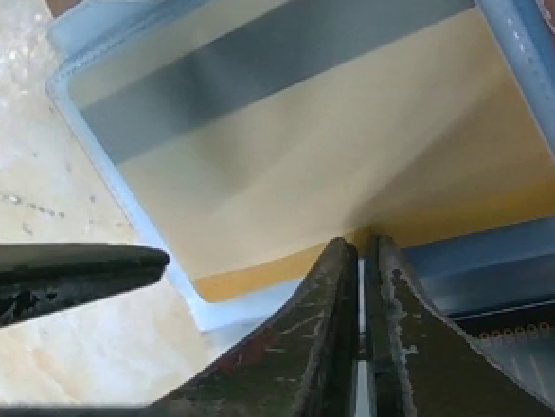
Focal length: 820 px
[request] Any idea how far the point at (146, 311) is from the point at (544, 150) (cm)? A rough figure will do.
[reply] 11 cm.
[request] Find the depth of the point at (197, 86). Report lengths in cm. A rough figure will do.
[reply] 15 cm.
[request] Depth to the point at (305, 258), please. Report lengths in cm. A rough figure will do.
[reply] 16 cm.
[request] Tell me the distance from the camera to the point at (146, 311). Report lengths in cm. A rough figure will do.
[reply] 20 cm.
[request] Distance of the point at (296, 406) from the lens (cm)? A rough figure will do.
[reply] 8 cm.
